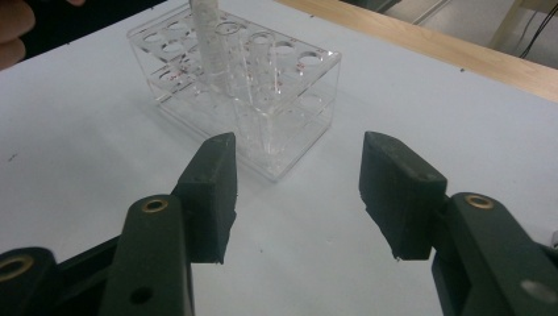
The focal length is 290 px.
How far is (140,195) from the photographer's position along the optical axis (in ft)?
0.72

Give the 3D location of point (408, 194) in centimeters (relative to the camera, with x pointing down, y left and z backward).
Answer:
(1.0, -3.4, -7.5)

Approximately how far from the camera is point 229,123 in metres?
0.22

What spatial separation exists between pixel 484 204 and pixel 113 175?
24.5 cm

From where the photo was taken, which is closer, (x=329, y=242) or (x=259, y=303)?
(x=259, y=303)

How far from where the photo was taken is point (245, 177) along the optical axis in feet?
0.75

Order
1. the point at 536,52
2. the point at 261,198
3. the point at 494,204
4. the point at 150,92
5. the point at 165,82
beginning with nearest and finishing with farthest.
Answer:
the point at 494,204 → the point at 261,198 → the point at 165,82 → the point at 150,92 → the point at 536,52

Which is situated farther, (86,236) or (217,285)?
(86,236)

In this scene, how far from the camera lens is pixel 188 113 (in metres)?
0.27

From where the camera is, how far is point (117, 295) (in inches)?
1.88

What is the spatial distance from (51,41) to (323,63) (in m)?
0.43

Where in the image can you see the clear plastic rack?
[277, 124]

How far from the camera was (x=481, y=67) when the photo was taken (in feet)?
1.12

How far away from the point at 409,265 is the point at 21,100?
15.26 inches

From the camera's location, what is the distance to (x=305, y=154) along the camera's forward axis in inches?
9.47

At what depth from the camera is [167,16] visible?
0.40 metres

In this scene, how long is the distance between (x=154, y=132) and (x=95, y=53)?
174 mm

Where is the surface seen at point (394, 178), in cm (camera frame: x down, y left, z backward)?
(0.6, -3.3, -8.2)
